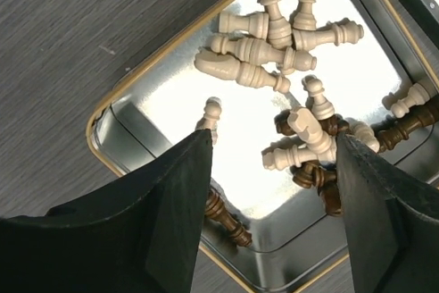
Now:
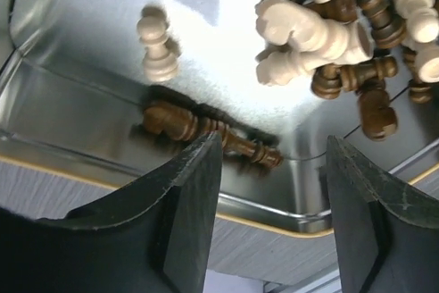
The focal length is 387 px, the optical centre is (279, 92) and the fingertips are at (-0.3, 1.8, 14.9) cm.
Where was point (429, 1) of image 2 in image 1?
[372, 135]
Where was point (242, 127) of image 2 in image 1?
[231, 205]
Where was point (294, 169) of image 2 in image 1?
[258, 259]
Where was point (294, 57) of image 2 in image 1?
[294, 151]
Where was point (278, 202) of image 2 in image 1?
[247, 273]
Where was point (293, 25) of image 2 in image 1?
[309, 122]
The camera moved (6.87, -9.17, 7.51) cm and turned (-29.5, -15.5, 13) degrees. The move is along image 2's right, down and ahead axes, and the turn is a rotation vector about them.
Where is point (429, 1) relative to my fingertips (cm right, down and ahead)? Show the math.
Same point in image 1: (372, 135)
Lens distortion: small
Corrected for the turn = (372, 135) rotated by (29.5, 15.5, -13) degrees = (495, -124)
Disparity in y = -124 - 1 = -125 px
Pixels from centre = -124 - 92 = -216 px
Depth = (focal length * move down - pixels from centre * move ahead) / disparity = (387 * (-9.17) - (-216) * 7.51) / (-125) = (-3548.79 - (-1622.16)) / (-125) = -1926.63 / (-125) = 15.4 cm
Right of the camera = (x - centre x) * depth / focal length = (429 - 279) * 15.4 / 387 = 6.0 cm
Down from the camera = (y - centre y) * depth / focal length = (1 - 92) * 15.4 / 387 = -3.6 cm
From the fingertips = (right, down, depth) - fingertips = (6.0, -3.6, 15.4) - (-0.3, 1.8, 14.9) = (6.3, -5.4, 0.5) cm
Would the fingertips close on that exact spot? no
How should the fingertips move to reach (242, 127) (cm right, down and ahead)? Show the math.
Same point in image 1: (231, 205)
Lens distortion: small
Corrected for the turn = (231, 205) rotated by (29.5, 15.5, -13) degrees = (341, -3)
Disparity in y = -3 - 127 = -130 px
Pixels from centre = -3 - 92 = -95 px
Depth = (focal length * move down - pixels from centre * move ahead) / disparity = (387 * (-9.17) - (-95) * 7.51) / (-130) = (-3548.79 - (-713.45)) / (-130) = -2835.34 / (-130) = 21.8 cm
Right of the camera = (x - centre x) * depth / focal length = (242 - 279) * 21.8 / 387 = -2.1 cm
Down from the camera = (y - centre y) * depth / focal length = (127 - 92) * 21.8 / 387 = 2.0 cm
From the fingertips = (right, down, depth) - fingertips = (-2.1, 2.0, 21.8) - (-0.3, 1.8, 14.9) = (-1.8, 0.2, 6.9) cm
Would the fingertips close on that exact spot? no
